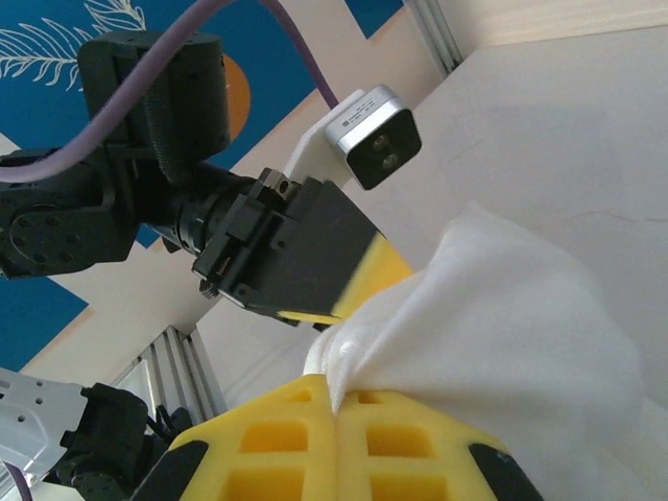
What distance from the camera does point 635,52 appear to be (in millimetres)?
489

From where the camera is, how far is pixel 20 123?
1.712 ft

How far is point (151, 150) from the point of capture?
212mm

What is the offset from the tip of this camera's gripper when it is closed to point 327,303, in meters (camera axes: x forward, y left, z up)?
(0.058, 0.003, 0.014)

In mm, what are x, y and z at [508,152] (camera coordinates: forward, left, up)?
(504, -218, 121)

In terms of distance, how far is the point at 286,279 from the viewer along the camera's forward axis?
0.525 ft

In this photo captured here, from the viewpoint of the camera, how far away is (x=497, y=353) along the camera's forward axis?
0.10 m

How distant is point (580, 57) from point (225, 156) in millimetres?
532

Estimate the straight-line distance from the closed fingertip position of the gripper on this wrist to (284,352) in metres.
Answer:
0.42

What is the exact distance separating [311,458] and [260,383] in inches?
17.85

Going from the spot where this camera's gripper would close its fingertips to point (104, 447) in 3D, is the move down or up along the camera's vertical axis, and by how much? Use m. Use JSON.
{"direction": "down", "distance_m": 0.141}

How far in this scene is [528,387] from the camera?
0.10 meters

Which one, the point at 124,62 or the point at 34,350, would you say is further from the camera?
the point at 34,350

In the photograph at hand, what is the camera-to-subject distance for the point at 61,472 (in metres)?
0.35

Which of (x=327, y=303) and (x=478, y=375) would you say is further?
(x=327, y=303)

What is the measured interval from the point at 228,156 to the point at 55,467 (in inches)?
18.62

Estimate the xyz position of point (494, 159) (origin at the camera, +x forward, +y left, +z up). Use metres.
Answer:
(0.511, -0.203, 0.114)

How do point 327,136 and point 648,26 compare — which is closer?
point 327,136

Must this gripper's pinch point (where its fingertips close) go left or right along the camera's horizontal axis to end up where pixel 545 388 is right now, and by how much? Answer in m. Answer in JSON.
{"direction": "right", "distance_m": 0.053}

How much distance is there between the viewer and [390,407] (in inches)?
2.97

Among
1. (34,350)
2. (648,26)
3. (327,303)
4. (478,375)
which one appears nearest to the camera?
(478,375)

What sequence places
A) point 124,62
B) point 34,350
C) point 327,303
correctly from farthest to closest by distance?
point 34,350 → point 124,62 → point 327,303

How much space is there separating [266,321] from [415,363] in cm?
48.8

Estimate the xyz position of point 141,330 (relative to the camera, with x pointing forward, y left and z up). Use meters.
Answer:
(0.695, 0.324, -0.136)

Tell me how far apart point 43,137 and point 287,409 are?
622 millimetres

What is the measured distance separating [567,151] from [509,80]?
0.21 meters

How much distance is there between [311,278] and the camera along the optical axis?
157 mm
